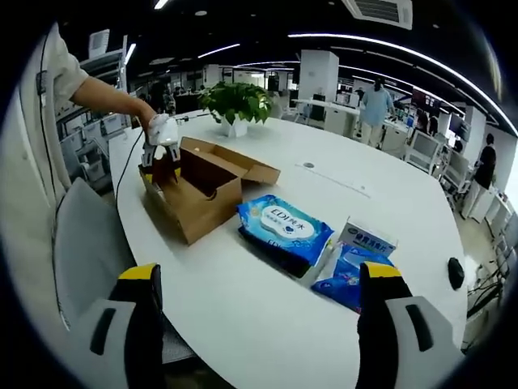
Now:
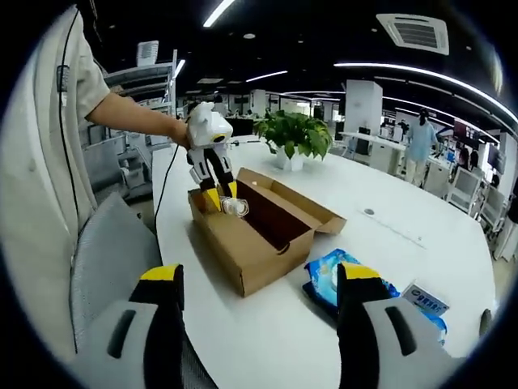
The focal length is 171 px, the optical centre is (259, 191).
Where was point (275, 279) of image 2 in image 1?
[215, 227]
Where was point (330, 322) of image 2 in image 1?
[266, 260]
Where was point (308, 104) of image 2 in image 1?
[263, 74]
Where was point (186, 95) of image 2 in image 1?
[138, 78]
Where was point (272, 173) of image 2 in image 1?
[216, 139]
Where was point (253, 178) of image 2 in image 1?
[196, 145]
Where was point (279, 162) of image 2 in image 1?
[224, 130]
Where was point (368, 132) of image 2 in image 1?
[323, 99]
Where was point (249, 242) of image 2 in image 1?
[192, 200]
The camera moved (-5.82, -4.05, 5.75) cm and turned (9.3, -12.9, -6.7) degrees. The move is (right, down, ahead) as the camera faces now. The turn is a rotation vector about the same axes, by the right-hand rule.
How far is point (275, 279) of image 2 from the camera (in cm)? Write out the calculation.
Same point in image 1: (215, 227)
Lens distortion: too large to triangulate
Estimated depth ≈ 28.2 cm
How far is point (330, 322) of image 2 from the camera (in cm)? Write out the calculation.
Same point in image 1: (266, 260)
Lens distortion: too large to triangulate
Estimated depth ≈ 20.0 cm
